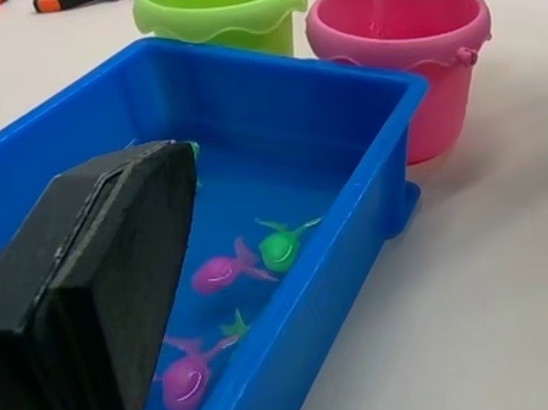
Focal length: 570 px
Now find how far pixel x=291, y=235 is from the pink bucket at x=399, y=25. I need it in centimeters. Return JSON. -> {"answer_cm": 17.4}
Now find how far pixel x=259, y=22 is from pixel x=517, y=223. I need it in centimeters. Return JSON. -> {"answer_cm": 19.5}
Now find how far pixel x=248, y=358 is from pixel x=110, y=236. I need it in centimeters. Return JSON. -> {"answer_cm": 11.2}
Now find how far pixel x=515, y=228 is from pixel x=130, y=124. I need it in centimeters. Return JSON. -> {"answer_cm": 23.5}
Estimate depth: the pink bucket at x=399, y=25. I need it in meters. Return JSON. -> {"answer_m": 0.367}
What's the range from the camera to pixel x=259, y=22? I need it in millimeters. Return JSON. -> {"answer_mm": 344}
